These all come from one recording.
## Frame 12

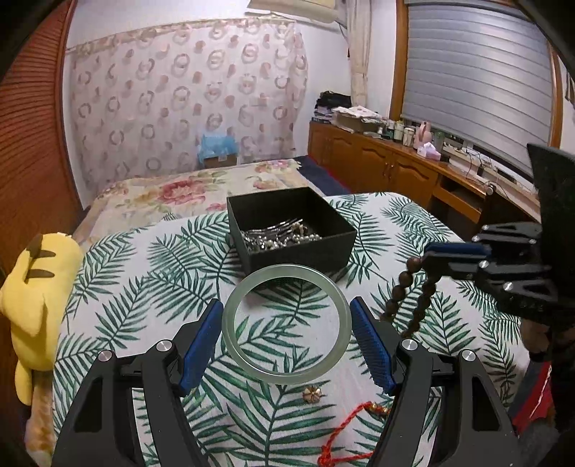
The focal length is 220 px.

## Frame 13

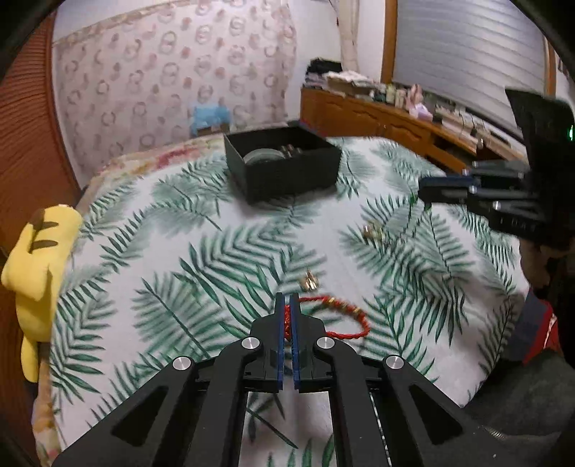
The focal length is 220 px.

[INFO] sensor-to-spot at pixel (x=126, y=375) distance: 4.4 inches
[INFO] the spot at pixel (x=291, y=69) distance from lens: 67.3 inches
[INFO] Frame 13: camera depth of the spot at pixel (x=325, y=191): 11.2 inches
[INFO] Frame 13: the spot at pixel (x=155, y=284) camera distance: 6.8 inches
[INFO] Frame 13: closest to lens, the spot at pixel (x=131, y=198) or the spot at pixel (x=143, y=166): The spot at pixel (x=131, y=198)
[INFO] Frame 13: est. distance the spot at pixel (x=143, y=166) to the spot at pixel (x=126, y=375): 47.7 inches
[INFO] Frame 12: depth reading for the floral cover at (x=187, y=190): 41.9 inches
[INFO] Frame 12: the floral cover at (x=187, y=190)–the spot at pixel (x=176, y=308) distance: 39.8 inches
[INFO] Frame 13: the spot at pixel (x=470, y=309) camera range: 6.2 inches
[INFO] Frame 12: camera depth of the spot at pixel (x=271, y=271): 5.1 inches
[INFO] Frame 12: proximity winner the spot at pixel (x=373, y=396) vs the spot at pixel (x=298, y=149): The spot at pixel (x=373, y=396)
